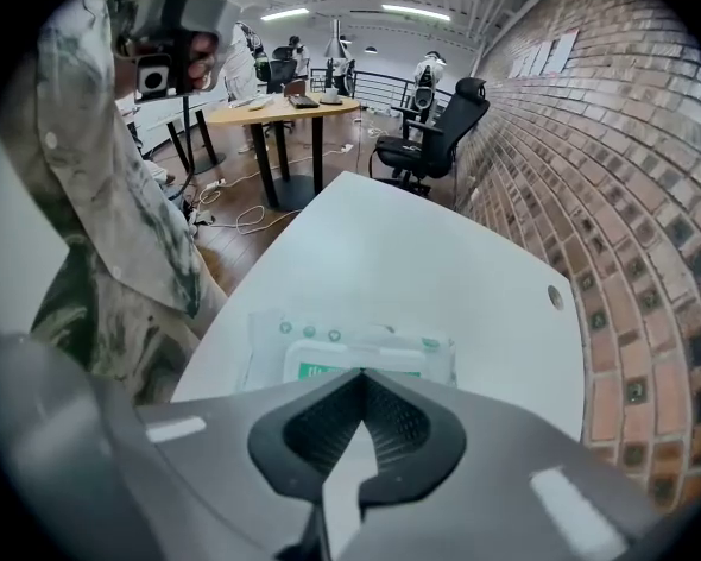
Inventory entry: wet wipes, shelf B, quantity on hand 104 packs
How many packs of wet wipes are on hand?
104 packs
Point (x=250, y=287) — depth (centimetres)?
approx. 20.9 cm
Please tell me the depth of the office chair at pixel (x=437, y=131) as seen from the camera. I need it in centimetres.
approx. 81.7 cm
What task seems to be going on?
Picking up a pack of wipes
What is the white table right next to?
The white table is next to a brick wall.
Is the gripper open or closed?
The gripper's tips are together, so it looks closed.
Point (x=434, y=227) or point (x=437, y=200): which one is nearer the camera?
point (x=434, y=227)
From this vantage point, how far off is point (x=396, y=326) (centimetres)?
approx. 19.6 cm
